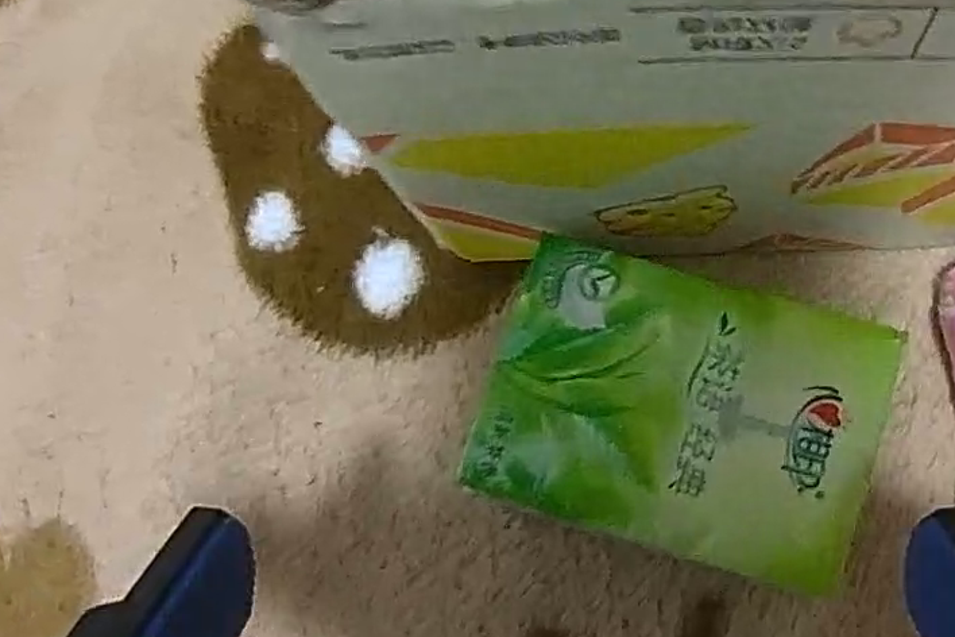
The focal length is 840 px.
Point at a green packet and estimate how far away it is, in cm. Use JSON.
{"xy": [684, 412], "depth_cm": 15.0}
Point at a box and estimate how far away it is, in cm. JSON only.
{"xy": [863, 105], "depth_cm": 11.6}
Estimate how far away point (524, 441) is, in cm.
15.3
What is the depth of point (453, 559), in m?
0.176
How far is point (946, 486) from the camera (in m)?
0.167
